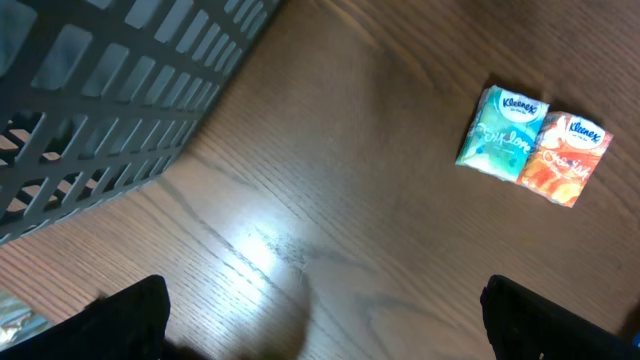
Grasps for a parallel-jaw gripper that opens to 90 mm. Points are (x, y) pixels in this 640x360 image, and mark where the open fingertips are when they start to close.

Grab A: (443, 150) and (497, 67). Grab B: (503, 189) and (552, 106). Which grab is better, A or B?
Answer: B

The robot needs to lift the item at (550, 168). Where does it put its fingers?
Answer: [[503, 190], [540, 100]]

